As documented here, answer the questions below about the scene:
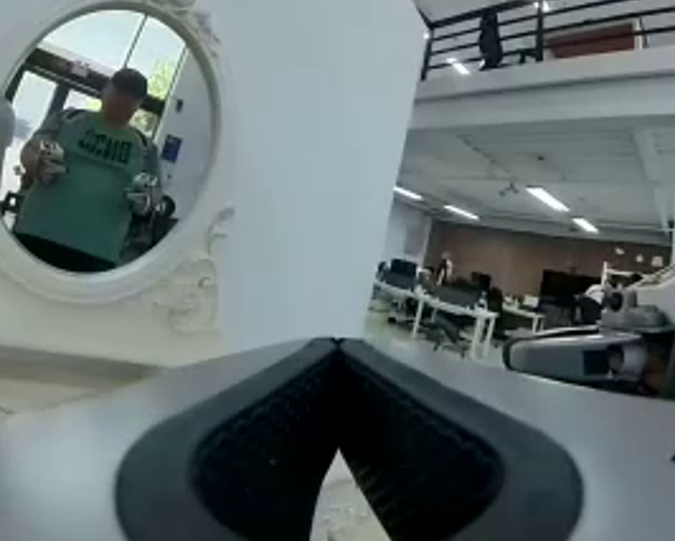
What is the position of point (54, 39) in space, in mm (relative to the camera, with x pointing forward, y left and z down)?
(535, 546, -392)

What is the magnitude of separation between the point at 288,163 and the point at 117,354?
57.7cm

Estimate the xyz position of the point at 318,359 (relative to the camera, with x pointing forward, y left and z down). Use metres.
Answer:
(0.112, 0.005, 0.025)

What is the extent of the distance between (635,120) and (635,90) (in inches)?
8.58

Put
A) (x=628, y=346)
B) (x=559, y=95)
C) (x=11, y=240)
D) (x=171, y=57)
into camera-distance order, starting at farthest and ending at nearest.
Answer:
(x=559, y=95), (x=171, y=57), (x=11, y=240), (x=628, y=346)

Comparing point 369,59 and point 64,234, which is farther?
point 369,59

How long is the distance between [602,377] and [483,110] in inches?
133.26

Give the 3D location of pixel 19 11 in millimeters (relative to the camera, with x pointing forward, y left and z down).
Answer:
(456, 580, -406)

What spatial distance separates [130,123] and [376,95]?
737 millimetres

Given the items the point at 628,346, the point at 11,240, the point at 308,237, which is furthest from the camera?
the point at 308,237

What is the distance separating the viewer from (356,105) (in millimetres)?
1052

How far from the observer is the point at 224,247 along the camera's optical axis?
86.5cm

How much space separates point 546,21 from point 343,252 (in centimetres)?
327.5

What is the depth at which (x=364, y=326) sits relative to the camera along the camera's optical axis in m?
1.321

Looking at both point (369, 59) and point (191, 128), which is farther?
point (369, 59)

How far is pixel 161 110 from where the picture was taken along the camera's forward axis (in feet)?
2.374

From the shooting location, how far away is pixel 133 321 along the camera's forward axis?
76.5 cm

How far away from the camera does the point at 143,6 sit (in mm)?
591

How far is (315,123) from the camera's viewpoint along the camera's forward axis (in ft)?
3.156

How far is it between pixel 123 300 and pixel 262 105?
0.529 meters

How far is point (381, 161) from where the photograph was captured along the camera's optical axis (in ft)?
3.888

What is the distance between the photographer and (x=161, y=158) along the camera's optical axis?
75.7 cm

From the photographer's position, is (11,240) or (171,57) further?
(171,57)
